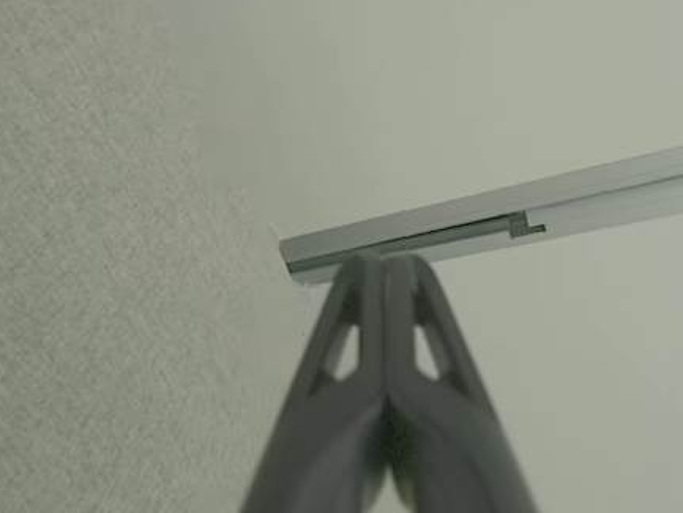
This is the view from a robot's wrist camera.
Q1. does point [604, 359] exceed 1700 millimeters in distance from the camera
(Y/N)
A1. N

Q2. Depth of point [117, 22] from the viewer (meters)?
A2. 0.336 meters

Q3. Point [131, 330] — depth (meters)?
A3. 0.289 meters

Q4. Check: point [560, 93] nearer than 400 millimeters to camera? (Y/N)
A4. N

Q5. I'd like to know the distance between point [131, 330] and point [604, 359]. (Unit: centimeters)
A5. 63.4 centimeters

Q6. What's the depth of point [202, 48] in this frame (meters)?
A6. 0.709 meters

